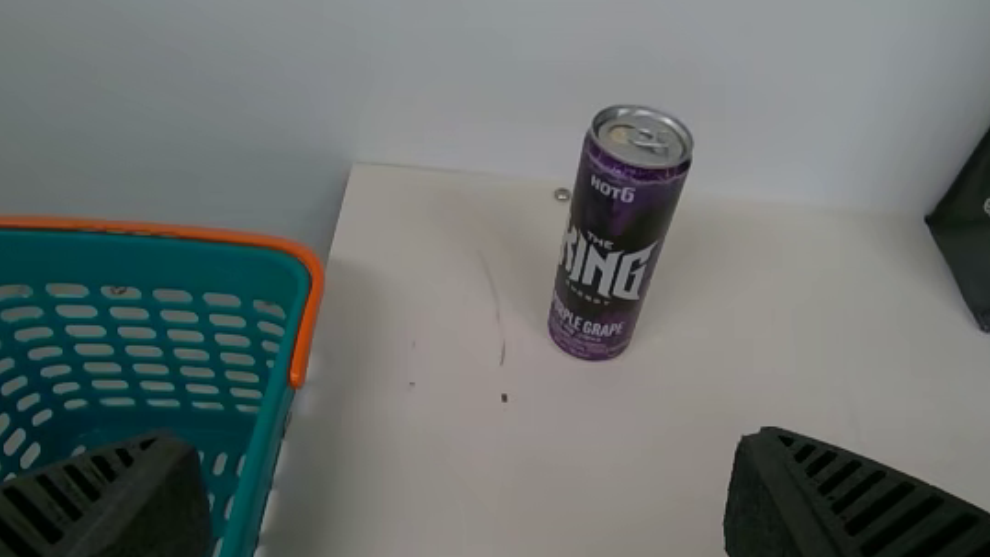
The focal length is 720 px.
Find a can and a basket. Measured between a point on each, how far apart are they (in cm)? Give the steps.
Can: pixel (638, 149), depth ≈ 36.0 cm
Basket: pixel (83, 337), depth ≈ 50.0 cm
Gap across the image ≈ 37.6 cm
Depth gap = 50.0 - 36.0 = 14.0 cm
Straight-line distance = sqrt(gap across the image^2 + depth gap^2) = sqrt(37.6^2 + 14.0^2) = 40.1 cm
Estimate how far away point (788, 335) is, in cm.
50.2
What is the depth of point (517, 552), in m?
0.385
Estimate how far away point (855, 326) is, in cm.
51.5
